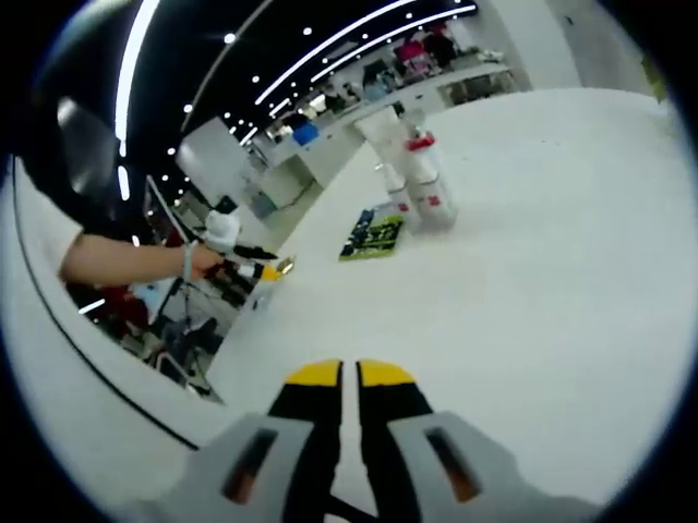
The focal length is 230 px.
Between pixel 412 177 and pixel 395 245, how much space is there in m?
0.112

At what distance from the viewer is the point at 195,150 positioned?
3.234 metres

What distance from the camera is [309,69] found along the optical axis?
159.55 inches

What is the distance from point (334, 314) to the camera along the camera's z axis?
32.6cm

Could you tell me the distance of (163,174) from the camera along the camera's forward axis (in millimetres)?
3501

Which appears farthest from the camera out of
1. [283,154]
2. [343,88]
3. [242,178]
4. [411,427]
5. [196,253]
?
[343,88]

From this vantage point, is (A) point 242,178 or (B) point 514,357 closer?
(B) point 514,357

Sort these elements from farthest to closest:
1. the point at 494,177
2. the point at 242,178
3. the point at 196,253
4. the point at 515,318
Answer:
the point at 242,178 → the point at 196,253 → the point at 494,177 → the point at 515,318

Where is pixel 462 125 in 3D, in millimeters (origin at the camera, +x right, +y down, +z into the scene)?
(346, -408, 553)

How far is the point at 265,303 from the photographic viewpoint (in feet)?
1.502

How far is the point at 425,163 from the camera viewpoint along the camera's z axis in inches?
10.53

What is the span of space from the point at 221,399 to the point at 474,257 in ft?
1.561

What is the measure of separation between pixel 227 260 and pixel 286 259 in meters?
0.151

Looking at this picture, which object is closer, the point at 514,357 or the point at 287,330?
the point at 514,357

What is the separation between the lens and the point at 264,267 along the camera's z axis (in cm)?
46.6

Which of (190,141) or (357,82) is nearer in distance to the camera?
(190,141)

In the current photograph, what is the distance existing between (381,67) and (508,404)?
18.060 feet

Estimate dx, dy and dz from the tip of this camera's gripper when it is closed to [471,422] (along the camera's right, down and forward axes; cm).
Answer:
(9.2, 8.4, 0.9)

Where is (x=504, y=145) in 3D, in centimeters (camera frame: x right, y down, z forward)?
(33.7, -24.8, 37.0)

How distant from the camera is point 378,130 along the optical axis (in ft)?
0.925

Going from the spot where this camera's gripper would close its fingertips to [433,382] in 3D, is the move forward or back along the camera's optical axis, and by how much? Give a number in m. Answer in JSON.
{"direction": "forward", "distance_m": 0.056}

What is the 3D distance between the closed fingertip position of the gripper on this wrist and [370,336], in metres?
0.143

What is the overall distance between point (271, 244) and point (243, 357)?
182.7 centimetres

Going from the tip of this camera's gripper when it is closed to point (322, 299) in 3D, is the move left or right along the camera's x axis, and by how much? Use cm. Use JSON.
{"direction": "left", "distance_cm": 5.7}

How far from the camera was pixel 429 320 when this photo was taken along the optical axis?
235mm

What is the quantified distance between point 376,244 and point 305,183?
12.036 feet

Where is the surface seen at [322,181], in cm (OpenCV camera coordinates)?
(-37.9, -104.5, 295.9)
